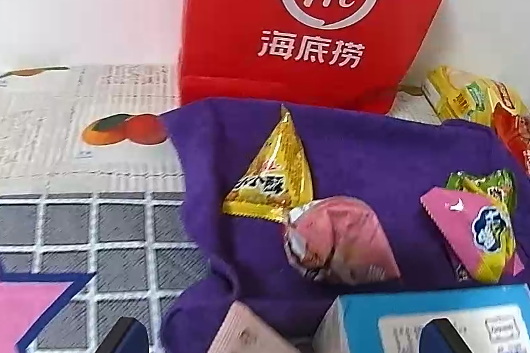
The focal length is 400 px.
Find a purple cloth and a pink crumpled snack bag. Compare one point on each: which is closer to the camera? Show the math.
Purple cloth: at (356, 147), depth ≈ 38.5 cm
Pink crumpled snack bag: at (344, 242), depth ≈ 26.3 cm
Comparison: 26.3 < 38.5
Closer to the camera: pink crumpled snack bag
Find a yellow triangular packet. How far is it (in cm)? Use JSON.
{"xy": [271, 180], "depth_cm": 29.5}
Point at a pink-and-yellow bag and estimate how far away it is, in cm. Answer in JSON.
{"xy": [481, 233], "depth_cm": 27.9}
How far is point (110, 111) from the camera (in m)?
0.36
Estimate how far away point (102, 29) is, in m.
0.38
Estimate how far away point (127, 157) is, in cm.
32.7
